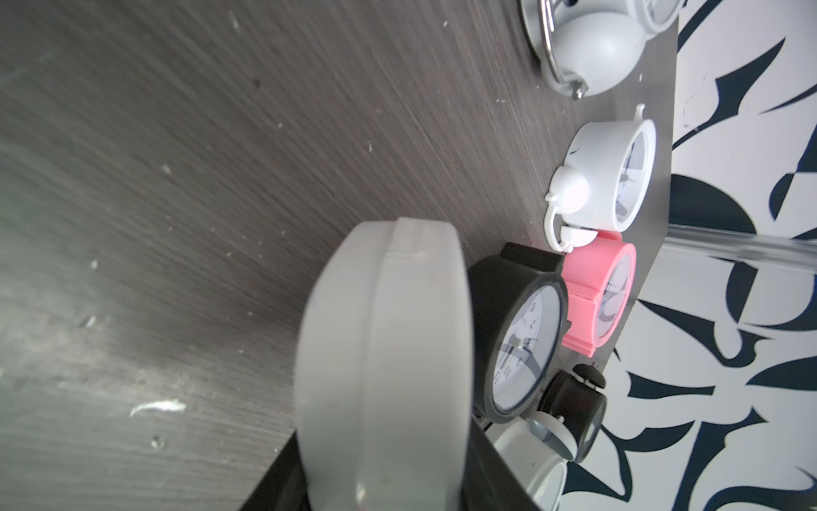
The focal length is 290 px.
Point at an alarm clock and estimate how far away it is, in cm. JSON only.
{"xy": [517, 297], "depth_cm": 16.6}
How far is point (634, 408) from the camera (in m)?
0.532
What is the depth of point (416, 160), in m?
0.145
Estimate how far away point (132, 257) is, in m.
0.090
